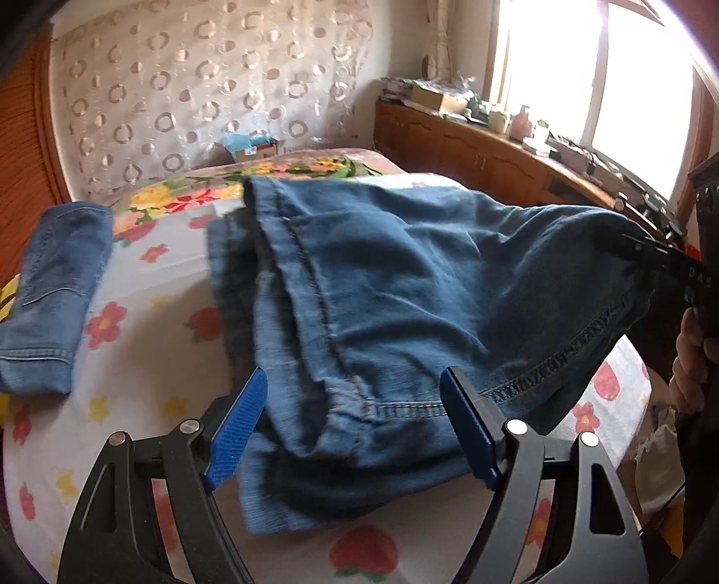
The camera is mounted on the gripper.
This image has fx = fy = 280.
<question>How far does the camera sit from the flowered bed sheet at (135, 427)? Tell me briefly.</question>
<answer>Depth: 0.122 m.</answer>
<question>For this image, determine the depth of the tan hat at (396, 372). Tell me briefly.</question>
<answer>I can't tell, because I don't see any tan hat.</answer>
